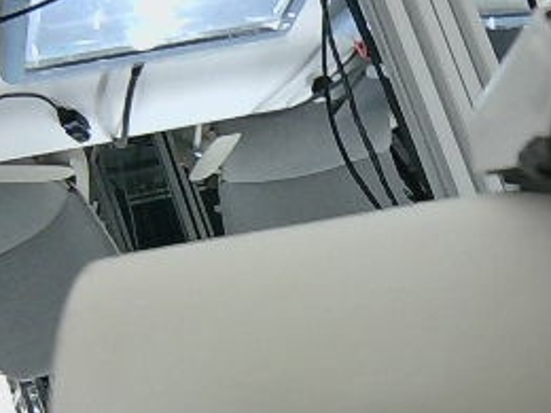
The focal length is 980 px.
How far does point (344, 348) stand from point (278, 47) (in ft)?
3.463

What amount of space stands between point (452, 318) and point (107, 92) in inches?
41.71

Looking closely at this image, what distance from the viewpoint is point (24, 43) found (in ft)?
2.980

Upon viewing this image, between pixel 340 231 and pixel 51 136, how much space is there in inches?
43.44

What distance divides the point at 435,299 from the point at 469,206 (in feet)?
0.052

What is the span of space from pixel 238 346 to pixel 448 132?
1.530 feet

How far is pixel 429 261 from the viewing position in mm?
119

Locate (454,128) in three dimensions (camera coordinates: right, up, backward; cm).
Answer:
(10.4, 4.6, -57.0)

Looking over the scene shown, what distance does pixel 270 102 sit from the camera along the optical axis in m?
1.317

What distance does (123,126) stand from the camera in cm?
120.4

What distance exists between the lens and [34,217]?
1817mm

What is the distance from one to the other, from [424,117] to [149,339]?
0.468 metres

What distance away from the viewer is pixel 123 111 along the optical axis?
1195mm

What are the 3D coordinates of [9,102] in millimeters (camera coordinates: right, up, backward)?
(-275, 106, -1092)

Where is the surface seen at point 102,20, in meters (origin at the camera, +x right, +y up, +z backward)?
(-0.150, 0.163, -0.921)

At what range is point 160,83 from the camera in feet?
3.744

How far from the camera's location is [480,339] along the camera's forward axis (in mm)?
110

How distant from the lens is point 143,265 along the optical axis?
0.442 ft
